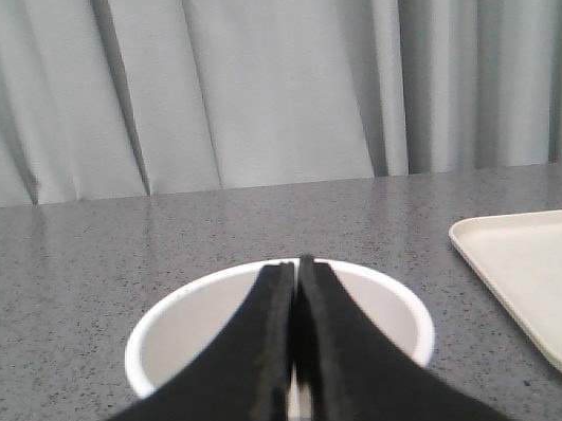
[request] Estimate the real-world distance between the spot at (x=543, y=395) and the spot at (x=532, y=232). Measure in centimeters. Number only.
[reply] 20.2
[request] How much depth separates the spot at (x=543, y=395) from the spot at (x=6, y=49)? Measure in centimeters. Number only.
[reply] 34.6
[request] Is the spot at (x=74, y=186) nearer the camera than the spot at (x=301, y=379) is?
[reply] nope
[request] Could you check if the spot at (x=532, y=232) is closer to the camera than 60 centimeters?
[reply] yep
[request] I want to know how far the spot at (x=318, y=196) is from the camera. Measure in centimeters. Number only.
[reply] 57.6
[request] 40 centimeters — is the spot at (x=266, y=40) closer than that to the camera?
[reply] nope
